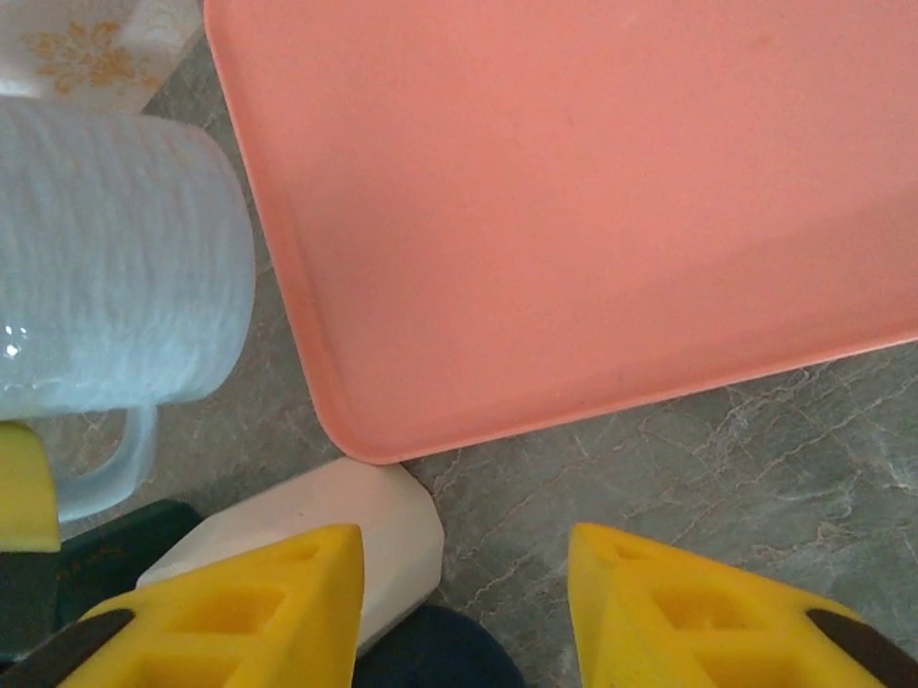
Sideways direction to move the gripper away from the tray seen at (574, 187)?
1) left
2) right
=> 1
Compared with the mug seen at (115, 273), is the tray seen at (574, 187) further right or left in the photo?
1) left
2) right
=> 2
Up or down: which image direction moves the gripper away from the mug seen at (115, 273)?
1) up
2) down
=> 2
